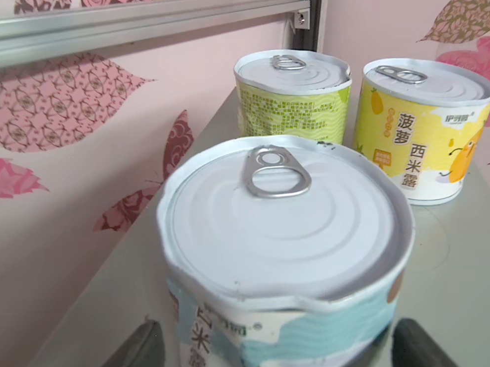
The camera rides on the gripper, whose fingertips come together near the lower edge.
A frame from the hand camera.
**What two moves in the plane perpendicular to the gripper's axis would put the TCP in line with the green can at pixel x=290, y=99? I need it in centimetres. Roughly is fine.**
1cm to the right, 3cm up.

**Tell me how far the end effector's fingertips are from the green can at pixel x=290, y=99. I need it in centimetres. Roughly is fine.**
Roughly 12cm.

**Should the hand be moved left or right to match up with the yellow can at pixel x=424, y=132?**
Right.

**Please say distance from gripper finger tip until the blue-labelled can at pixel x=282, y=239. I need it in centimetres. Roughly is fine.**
Roughly 3cm.

